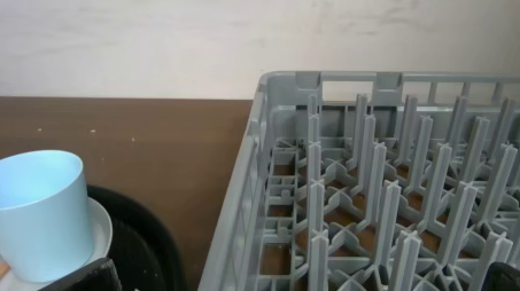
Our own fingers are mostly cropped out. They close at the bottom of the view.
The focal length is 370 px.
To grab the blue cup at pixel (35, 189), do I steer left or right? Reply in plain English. The blue cup at pixel (35, 189) lies to the gripper's left.
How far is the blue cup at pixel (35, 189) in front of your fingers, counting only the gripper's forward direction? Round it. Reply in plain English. In the gripper's forward direction, the gap from the tips to the blue cup at pixel (35, 189) measures 19 centimeters.
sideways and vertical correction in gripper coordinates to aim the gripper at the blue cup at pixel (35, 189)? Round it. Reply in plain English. To center the blue cup at pixel (35, 189) on the tool axis, the gripper moves 22 centimeters to the left and 9 centimeters down.
